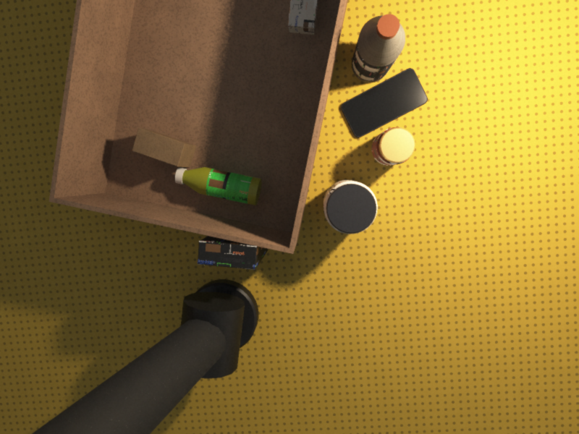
Going straight from point column 289, row 71 to the box at column 229, row 253 covers 36.6 cm.
Going straight from the bottle at column 221, row 184 to the phone at column 384, row 103 covers 33.6 cm.
Going straight from point column 160, row 204 to point column 154, row 183 covers 4.2 cm.
Going straight from point column 165, row 83 to point column 115, row 181 covers 21.5 cm.
Going straight from point column 310, row 92 to point column 347, row 369 covers 54.7 cm.
The box at column 229, row 253 lies at roughly 68.0 cm from the camera.
The estimated depth of point column 115, row 181 from the camera is 85.4 cm.
The phone at column 384, row 103 has a depth from the camera of 79.8 cm.
